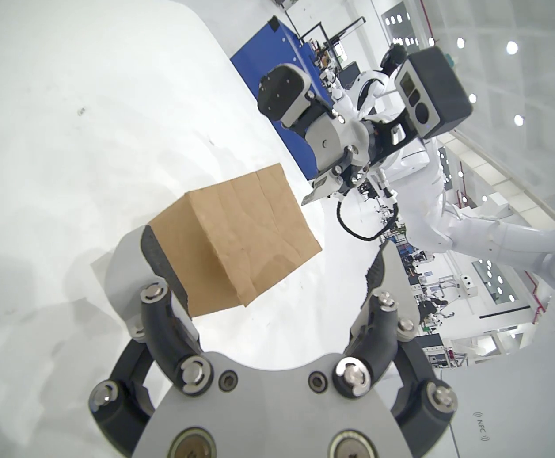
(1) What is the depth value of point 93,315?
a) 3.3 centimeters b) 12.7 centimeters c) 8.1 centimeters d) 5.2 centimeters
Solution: b)
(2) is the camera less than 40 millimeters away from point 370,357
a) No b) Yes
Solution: a)
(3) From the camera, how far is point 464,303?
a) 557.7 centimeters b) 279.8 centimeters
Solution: a)
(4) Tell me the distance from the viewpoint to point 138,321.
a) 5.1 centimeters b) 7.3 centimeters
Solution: b)
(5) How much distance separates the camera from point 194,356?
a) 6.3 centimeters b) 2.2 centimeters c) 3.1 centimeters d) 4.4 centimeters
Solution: a)
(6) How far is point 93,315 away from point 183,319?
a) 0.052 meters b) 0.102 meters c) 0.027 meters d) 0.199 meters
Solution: b)
